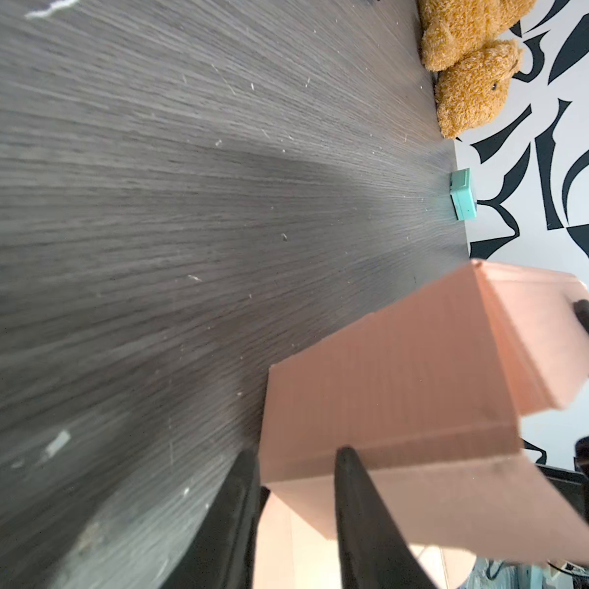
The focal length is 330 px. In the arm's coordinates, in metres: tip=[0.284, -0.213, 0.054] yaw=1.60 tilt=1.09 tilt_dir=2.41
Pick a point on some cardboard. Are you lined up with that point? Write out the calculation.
Cardboard: at (418, 387)
Spot straight below the gripper: (196, 449)
Offset right in the image ≈ 0.018 m
Offset up in the image ≈ 0.021 m
Image right, in the arm's axes = (cos(yaw), sin(yaw)) = (cos(1.60), sin(1.60)) = (-0.029, 1.000)
Image up, in the arm's axes = (-sin(yaw), cos(yaw)) = (-1.000, -0.029)
Move = offset right × image right + offset up × image up = 0.018 × (-0.029, 1.000) + 0.021 × (-1.000, -0.029) = (-0.022, 0.017) m
Target = tip + move = (0.284, -0.213) + (-0.022, 0.017) = (0.262, -0.196) m
Distance to move = √((-0.022)² + 0.017²) = 0.028 m
Lined up (within 0.02 m)? 0.028 ≥ 0.02, so no
